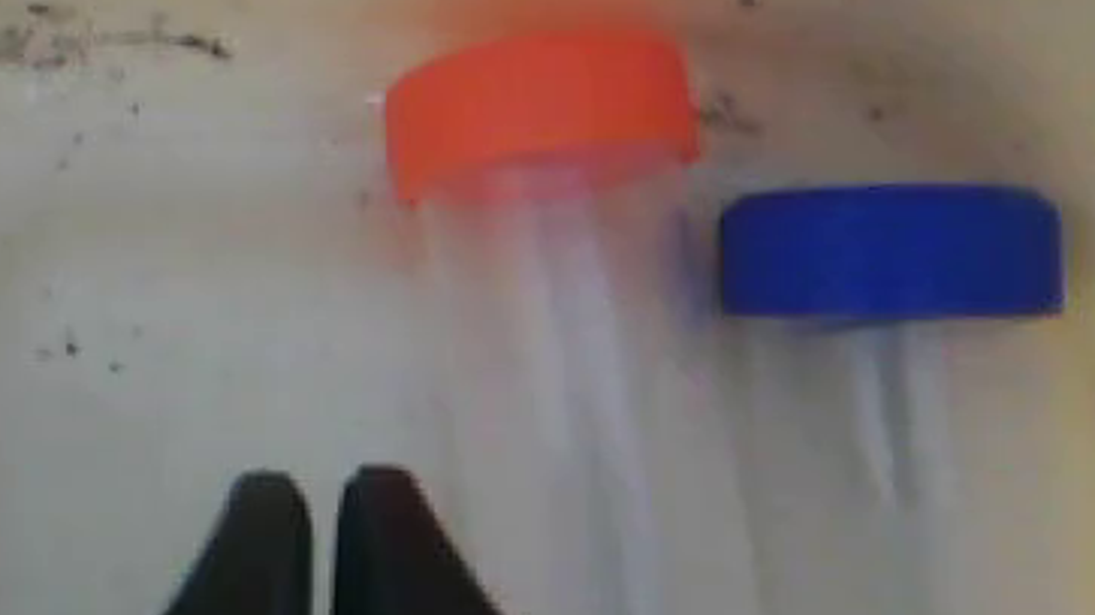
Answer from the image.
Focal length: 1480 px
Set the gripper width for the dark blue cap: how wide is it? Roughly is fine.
About 14 millimetres.

